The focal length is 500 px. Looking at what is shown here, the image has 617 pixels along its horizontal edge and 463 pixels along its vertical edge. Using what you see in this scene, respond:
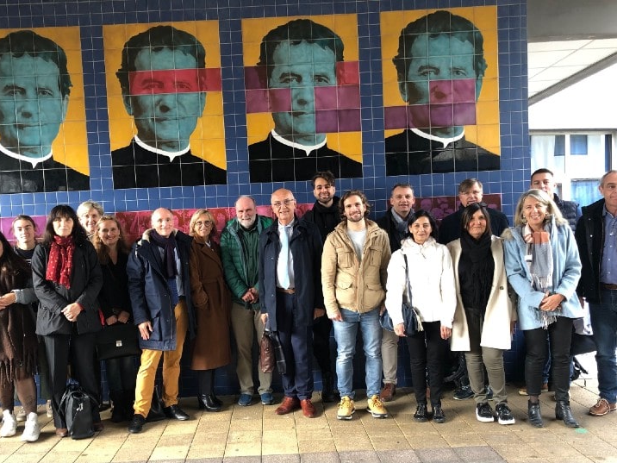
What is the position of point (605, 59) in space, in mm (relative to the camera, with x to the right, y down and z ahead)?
(4199, -2426, 7086)

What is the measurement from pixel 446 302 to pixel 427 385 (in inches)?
41.2

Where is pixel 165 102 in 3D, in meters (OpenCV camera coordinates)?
(-1.26, -1.14, 4.33)

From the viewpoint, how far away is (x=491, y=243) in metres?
3.50

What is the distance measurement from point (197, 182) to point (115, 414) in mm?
2000

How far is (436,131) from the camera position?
442cm

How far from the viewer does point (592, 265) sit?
11.9 feet

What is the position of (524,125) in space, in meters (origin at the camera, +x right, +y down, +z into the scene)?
(1.89, -0.93, 4.38)

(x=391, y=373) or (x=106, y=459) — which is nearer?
(x=106, y=459)

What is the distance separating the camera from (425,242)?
11.7ft

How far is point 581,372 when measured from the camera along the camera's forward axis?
435 cm

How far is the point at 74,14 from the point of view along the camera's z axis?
4.27 metres

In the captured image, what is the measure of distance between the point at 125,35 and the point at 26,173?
1493mm

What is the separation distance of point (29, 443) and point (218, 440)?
1352mm

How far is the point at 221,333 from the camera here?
3.98 meters

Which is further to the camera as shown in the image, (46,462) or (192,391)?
(192,391)

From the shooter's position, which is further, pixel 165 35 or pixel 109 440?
pixel 165 35

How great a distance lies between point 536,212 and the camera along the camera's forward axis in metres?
3.42

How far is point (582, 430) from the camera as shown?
341 centimetres

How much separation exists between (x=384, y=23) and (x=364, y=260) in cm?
217

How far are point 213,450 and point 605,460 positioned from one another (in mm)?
2415
